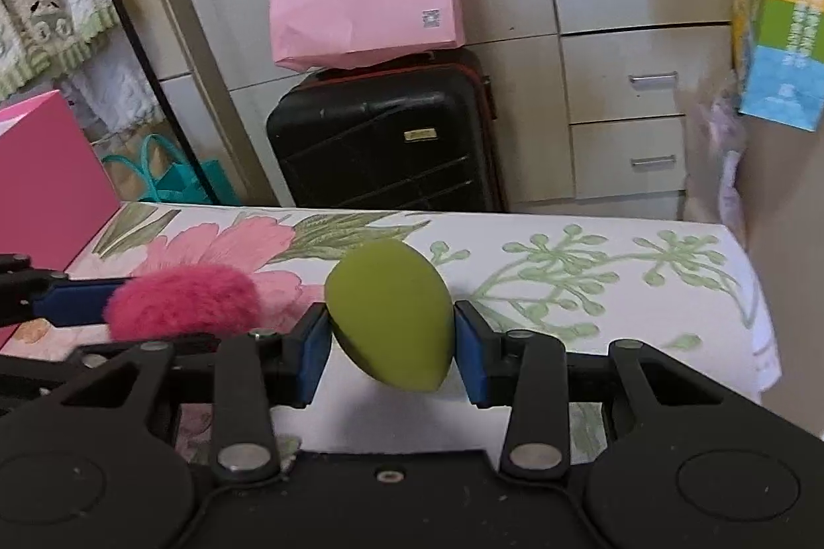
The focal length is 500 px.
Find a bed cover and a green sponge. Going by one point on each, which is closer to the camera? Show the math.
Bed cover: at (673, 285), depth ≈ 14.7 cm
Green sponge: at (386, 297), depth ≈ 12.7 cm
Depths: 12.7 < 14.7
Closer to the camera: green sponge
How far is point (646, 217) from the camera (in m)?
0.807
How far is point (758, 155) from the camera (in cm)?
54.0
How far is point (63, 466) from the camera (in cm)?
4.7
